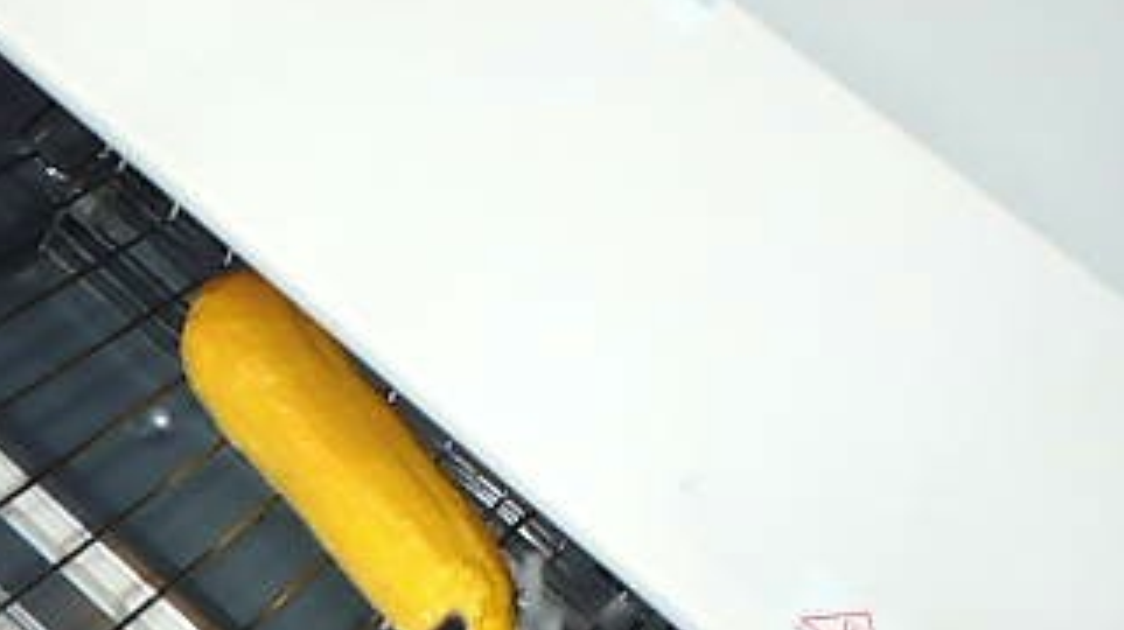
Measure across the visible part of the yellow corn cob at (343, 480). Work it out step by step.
Real span ≈ 3.5 cm
Opposite edges: (301, 517), (404, 428)
Apparent span = √((404 − 301)² + (517 − 428)²) = 136 px
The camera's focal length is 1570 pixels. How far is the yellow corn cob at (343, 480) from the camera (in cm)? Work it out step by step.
Depth = focal length × real span ÷ apparent span = 1570 × 3.5 ÷ 136 = 40.4 cm
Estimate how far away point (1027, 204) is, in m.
0.80
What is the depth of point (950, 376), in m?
0.40
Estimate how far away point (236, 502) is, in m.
0.51
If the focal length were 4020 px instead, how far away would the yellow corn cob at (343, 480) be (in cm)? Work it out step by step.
Depth = focal length × real span ÷ apparent span = 4020 × 3.5 ÷ 136 = 103.5 cm
